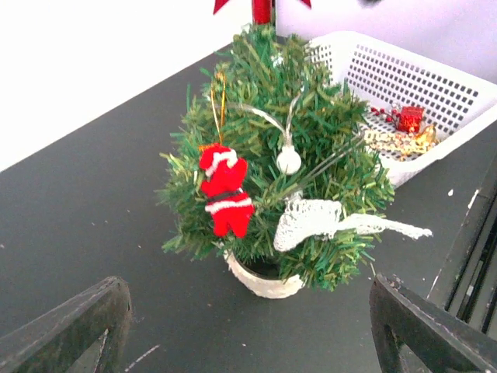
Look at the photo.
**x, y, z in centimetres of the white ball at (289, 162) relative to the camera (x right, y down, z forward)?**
(2.4, -1.6, 18.8)

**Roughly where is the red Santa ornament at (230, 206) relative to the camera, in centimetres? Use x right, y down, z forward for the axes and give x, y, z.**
(-1.1, 1.0, 17.7)

